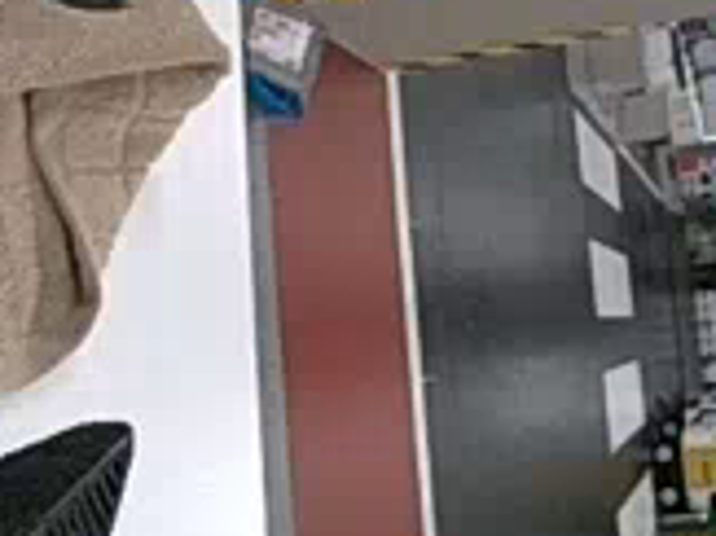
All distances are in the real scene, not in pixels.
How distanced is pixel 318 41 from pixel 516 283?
2.523 meters

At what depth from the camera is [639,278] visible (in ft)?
28.360

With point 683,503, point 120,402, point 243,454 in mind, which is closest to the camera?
point 120,402

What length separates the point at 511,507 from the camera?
13.247 feet

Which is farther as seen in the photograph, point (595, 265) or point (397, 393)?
point (595, 265)

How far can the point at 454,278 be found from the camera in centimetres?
367.9

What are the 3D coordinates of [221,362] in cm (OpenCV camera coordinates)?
(-6.7, 4.7, 50.4)

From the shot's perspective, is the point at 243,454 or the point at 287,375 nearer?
the point at 243,454

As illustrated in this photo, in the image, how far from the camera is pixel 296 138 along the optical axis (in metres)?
2.547

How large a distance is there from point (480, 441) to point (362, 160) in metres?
1.381

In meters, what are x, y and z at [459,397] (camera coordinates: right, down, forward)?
(0.385, 0.477, 3.552)

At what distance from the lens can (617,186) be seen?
8196 mm

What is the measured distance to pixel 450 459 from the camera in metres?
3.400

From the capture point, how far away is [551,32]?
8.945ft

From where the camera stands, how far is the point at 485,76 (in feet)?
14.588

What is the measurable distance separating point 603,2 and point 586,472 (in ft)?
11.991

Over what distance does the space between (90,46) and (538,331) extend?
4644mm

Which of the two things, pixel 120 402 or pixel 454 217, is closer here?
pixel 120 402

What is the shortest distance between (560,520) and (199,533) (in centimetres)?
458.7

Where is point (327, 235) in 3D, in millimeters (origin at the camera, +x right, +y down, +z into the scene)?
(-74, -93, 2663)

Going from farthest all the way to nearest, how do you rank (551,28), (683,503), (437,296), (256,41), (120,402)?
1. (683,503)
2. (437,296)
3. (551,28)
4. (256,41)
5. (120,402)

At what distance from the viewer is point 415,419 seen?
3.138 metres

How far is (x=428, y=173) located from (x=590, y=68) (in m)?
3.661
